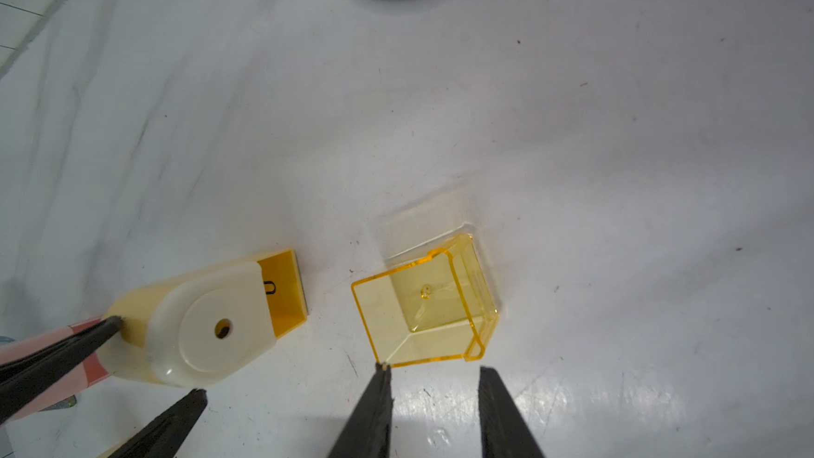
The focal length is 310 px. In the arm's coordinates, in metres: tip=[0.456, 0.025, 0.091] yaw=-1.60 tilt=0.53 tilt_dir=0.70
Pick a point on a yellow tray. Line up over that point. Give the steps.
Yellow tray: pixel (424, 313)
Going straight down, the gripper lands at: (482, 311)
Gap right in the image ≈ -0.036 m
Gap up in the image ≈ -0.010 m
Image right, in the arm's axes = (cos(yaw), sin(yaw)) = (cos(-1.60), sin(-1.60)) = (-0.029, -1.000)
Image up, in the arm's axes = (-sin(yaw), cos(yaw)) = (1.000, -0.029)
Move = gap right · image right + gap up · image up = -0.036 · (-0.029, -1.000) + (-0.010) · (1.000, -0.029) = (-0.009, 0.036) m
Goal = tip + move = (0.456, 0.025) + (-0.009, 0.036) = (0.447, 0.061) m
Distance to move = √((-0.009)² + 0.036²) = 0.037 m
Lined up already (within 0.02 m)? 0.037 ≥ 0.02, so no
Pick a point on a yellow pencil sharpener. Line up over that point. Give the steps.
Yellow pencil sharpener: pixel (212, 323)
Going straight down, the gripper lands at: (482, 311)
Gap right in the image ≈ -0.114 m
Gap up in the image ≈ -0.002 m
Image right, in the arm's axes = (cos(yaw), sin(yaw)) = (cos(-1.60), sin(-1.60)) = (-0.029, -1.000)
Image up, in the arm's axes = (-sin(yaw), cos(yaw)) = (1.000, -0.029)
Move = gap right · image right + gap up · image up = -0.114 · (-0.029, -1.000) + (-0.002) · (1.000, -0.029) = (0.001, 0.114) m
Goal = tip + move = (0.456, 0.025) + (0.001, 0.114) = (0.457, 0.139) m
Distance to move = √(0.001² + 0.114²) = 0.114 m
Lined up already (within 0.02 m)? 0.114 ≥ 0.02, so no
